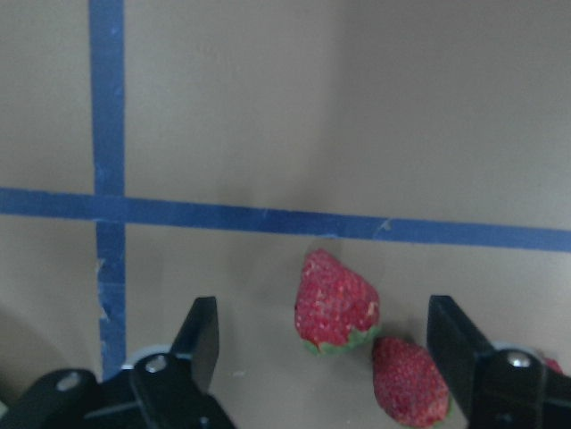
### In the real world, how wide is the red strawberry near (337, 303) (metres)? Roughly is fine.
0.03 metres.

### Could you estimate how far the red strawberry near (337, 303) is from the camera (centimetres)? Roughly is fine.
14 centimetres.

